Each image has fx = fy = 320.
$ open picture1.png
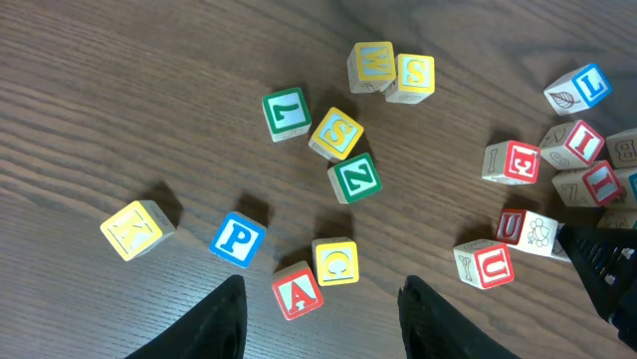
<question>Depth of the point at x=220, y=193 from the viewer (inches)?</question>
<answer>10.0</answer>
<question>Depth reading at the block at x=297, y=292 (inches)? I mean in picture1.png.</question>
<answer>9.0</answer>
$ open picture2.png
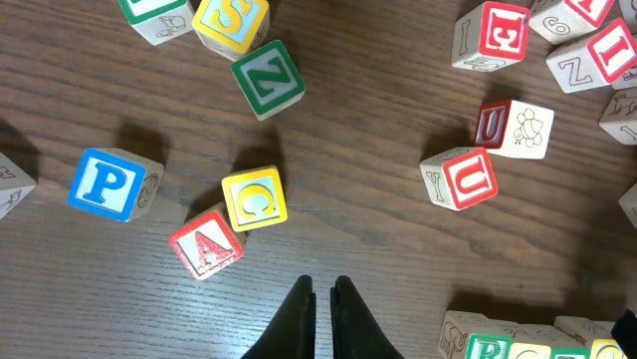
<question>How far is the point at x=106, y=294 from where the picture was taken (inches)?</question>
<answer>7.6</answer>
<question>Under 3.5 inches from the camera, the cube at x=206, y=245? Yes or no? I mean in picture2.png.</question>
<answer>no</answer>
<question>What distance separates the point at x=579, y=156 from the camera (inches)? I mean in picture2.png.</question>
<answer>9.2</answer>
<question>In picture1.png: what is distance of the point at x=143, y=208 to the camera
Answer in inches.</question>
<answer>8.6</answer>
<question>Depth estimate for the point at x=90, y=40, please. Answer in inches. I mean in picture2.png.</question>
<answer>7.1</answer>
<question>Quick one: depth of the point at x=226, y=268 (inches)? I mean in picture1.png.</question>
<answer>9.9</answer>
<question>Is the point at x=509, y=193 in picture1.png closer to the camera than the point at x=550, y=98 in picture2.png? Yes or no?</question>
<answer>no</answer>
